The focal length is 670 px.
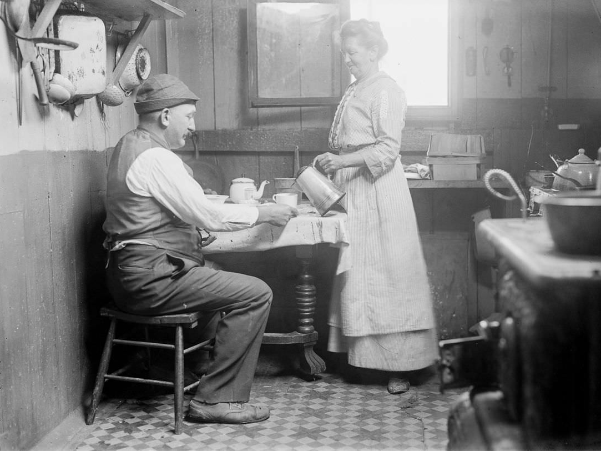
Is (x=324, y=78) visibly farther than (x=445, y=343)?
Yes

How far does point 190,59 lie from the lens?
15.1 feet

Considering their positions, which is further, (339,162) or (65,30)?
(339,162)

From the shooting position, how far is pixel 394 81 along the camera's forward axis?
3787 millimetres

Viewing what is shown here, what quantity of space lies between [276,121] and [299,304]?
135 cm

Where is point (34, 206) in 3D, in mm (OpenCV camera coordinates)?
(-1158, -83, 2941)

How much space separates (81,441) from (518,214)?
2.97 m

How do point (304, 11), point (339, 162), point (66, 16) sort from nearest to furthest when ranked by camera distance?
point (66, 16) < point (339, 162) < point (304, 11)

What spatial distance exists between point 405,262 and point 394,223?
9.2 inches

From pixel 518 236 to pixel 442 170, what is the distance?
2585mm

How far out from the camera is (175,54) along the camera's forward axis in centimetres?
461

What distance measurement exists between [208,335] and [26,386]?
1.49 metres

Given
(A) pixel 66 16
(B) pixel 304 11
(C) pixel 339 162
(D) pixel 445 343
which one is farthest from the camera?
(B) pixel 304 11

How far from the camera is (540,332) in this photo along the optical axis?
1486 mm

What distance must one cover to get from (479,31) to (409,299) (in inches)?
76.2

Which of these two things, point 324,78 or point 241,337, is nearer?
point 241,337

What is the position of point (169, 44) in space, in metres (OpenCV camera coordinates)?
(-0.89, -1.24, 4.58)

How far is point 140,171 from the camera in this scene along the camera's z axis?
10.2 feet

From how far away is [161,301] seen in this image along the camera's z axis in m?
3.18

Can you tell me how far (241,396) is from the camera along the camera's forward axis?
3315 mm

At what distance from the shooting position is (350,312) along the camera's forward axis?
3.80 m

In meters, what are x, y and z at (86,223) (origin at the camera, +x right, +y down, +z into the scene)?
(-1.11, -0.01, 3.50)

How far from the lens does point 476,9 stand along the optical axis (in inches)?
175
